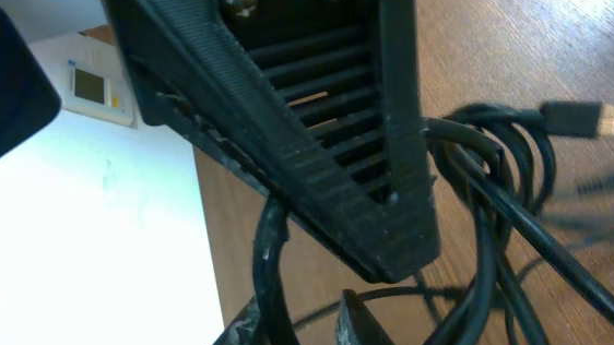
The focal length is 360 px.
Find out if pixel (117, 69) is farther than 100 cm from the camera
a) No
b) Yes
a
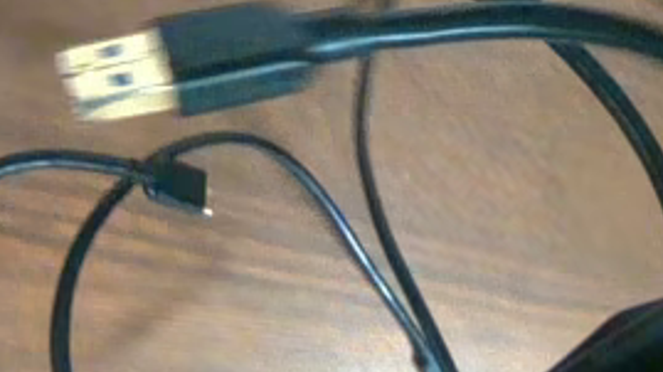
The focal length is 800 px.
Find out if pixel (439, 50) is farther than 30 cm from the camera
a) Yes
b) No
a
